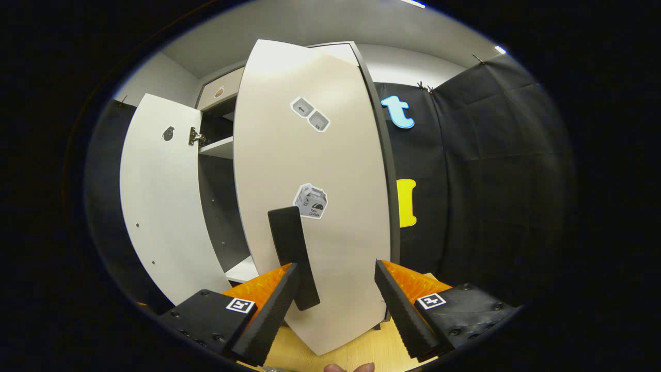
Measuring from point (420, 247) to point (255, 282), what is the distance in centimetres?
111.8

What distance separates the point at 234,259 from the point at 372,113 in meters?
0.647

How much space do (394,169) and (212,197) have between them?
0.507 meters

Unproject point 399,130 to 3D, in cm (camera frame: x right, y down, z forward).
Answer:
(42.3, -41.4, 90.5)

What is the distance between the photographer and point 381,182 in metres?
0.299

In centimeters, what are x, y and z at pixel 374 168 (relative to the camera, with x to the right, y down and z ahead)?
(7.8, -4.4, 29.3)

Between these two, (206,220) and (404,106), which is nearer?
(206,220)

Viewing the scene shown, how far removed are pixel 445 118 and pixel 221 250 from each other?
4.693 feet

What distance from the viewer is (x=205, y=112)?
1.139 feet

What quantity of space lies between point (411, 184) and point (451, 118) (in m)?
0.593

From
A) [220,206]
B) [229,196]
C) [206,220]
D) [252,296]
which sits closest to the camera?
[252,296]

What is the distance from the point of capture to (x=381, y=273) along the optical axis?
116mm

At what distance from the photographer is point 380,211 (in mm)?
298

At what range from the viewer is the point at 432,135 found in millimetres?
901

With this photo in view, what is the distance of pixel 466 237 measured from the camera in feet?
2.412

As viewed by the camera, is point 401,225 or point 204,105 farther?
point 401,225

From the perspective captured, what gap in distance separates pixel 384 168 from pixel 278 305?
0.293m

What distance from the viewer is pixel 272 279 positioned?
108 millimetres

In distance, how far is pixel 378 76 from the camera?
3.032 ft

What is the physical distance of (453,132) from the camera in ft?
2.589

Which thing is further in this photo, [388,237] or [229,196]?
[229,196]

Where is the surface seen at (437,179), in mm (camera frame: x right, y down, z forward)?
(683, -76, 910)

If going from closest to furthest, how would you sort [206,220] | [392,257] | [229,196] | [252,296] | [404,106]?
1. [252,296]
2. [392,257]
3. [206,220]
4. [229,196]
5. [404,106]
